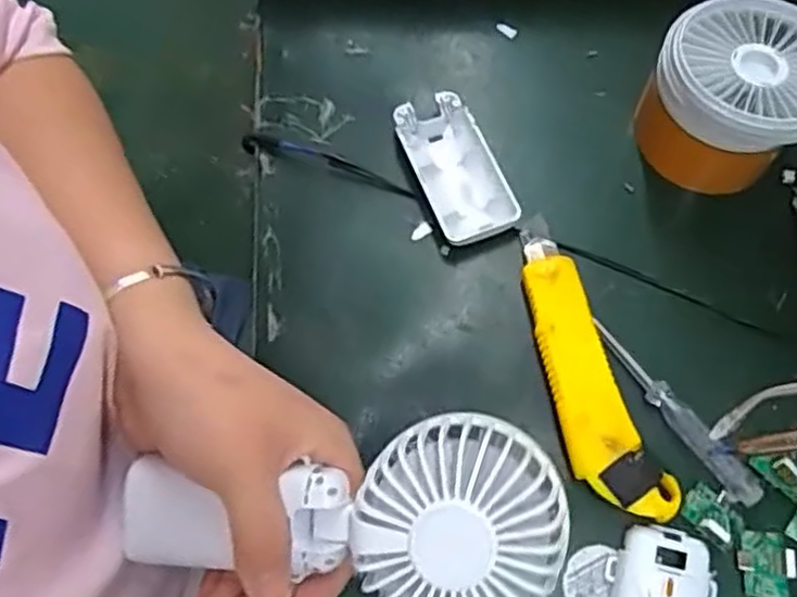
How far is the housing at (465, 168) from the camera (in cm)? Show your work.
Edges: (433, 95), (497, 235)
Real size across the view ≈ 8.8 cm
Size in the image = sqrt((497 - 433)^2 + (235 - 95)^2) = 154 px
Focal length ≈ 760 px
Depth = focal length * real size / size in the image = 760 * 8.8 / 154 = 43.4 cm
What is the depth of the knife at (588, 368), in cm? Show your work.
Edges: (523, 238), (657, 522)
Real size across the view ≈ 16.1 cm
Size in the image = sqrt((657 - 523)^2 + (522 - 238)^2) = 314 px
Depth = focal length * real size / size in the image = 760 * 16.1 / 314 = 39.0 cm
